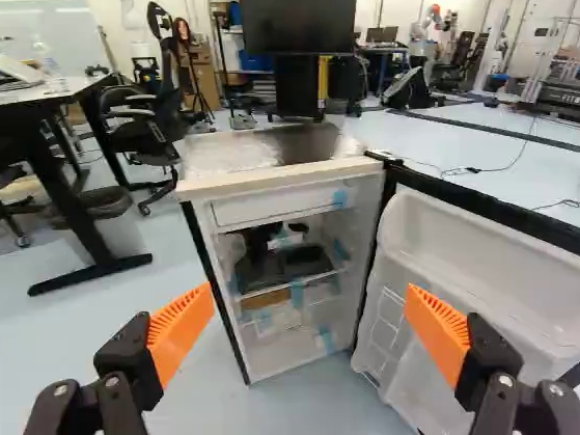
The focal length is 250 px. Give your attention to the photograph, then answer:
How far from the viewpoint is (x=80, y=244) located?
1276 mm

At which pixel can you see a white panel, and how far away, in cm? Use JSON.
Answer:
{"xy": [274, 206], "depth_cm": 60.0}

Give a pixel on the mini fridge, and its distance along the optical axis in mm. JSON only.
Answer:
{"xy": [280, 180], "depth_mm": 502}

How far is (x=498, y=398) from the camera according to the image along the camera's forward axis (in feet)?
0.277

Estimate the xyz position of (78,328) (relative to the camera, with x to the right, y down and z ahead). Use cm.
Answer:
(-88.7, 46.9, 107.7)

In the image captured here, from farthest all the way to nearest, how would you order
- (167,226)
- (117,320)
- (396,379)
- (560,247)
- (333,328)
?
1. (167,226)
2. (117,320)
3. (333,328)
4. (396,379)
5. (560,247)

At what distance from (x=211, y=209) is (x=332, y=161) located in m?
0.281

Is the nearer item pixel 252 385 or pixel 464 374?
pixel 464 374

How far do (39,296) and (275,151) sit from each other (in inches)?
56.07

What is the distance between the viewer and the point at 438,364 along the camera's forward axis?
0.414 ft

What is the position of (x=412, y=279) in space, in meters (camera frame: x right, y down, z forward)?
(0.272, 0.138, 0.520)

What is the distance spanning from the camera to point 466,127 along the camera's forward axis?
13.485 ft

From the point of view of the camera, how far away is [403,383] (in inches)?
25.97

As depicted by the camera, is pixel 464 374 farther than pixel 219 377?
No

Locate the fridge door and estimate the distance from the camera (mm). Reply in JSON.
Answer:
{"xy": [488, 276], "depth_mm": 418}

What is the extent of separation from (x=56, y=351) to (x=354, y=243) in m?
1.221

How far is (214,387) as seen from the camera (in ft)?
2.778

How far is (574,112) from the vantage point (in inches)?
166.95

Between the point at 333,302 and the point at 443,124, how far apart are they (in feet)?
15.251

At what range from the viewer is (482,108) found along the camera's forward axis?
5.301 m
